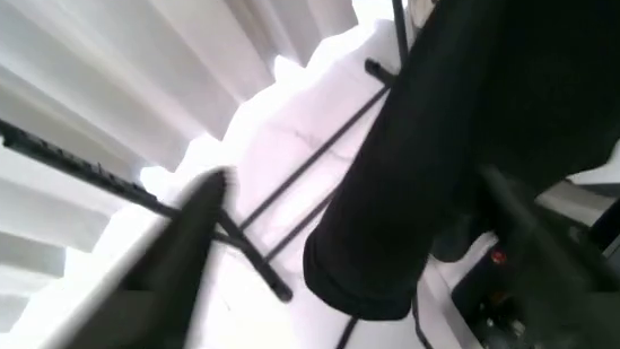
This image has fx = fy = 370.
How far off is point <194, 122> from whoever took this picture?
122.8 cm
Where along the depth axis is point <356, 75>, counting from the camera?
124.3 cm
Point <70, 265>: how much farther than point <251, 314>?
18.8 cm
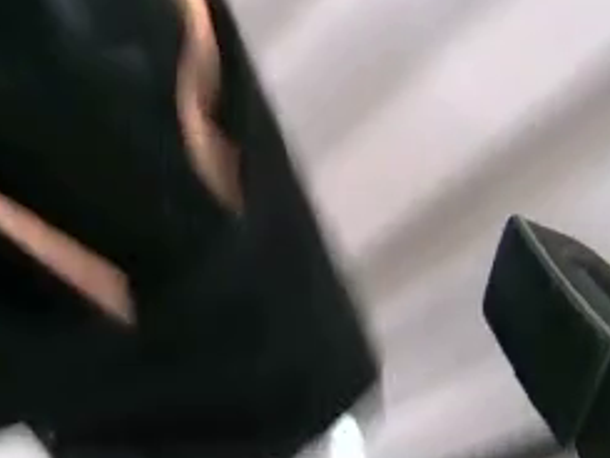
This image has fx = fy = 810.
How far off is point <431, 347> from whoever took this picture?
119.7 cm
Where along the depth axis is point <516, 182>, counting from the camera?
106.2 cm
